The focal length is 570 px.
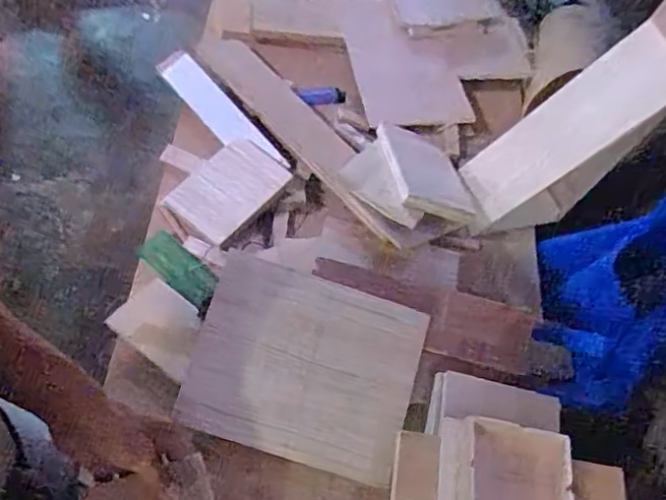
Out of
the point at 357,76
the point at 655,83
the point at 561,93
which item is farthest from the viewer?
the point at 357,76

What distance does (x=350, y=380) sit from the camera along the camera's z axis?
24.51 inches

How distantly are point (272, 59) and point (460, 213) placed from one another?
418 millimetres

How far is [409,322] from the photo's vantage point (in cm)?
65.7

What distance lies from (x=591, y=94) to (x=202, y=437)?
61.5 centimetres

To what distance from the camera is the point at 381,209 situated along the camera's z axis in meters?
0.742

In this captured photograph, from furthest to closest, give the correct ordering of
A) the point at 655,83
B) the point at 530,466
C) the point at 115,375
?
the point at 655,83
the point at 115,375
the point at 530,466

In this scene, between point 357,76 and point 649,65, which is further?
point 357,76

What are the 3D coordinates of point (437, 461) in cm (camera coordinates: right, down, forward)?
(10.3, 21.0, 55.0)

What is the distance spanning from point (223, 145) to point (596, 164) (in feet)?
1.609

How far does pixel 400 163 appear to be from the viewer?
0.805 m

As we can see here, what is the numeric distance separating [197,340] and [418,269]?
0.968 feet

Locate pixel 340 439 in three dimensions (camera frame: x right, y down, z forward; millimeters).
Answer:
(8, 206, 595)

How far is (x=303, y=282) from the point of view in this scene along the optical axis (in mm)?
650

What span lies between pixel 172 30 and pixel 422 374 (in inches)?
72.65

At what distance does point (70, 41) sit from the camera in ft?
7.070

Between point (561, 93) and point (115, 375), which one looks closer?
point (115, 375)

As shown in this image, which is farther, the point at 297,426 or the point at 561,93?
the point at 561,93

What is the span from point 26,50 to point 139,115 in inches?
17.42

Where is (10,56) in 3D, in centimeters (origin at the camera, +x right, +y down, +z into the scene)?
(-107.0, -63.1, 189.0)

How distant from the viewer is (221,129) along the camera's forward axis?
813 millimetres

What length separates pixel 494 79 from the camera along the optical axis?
983 mm

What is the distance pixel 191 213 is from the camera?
74.0 centimetres
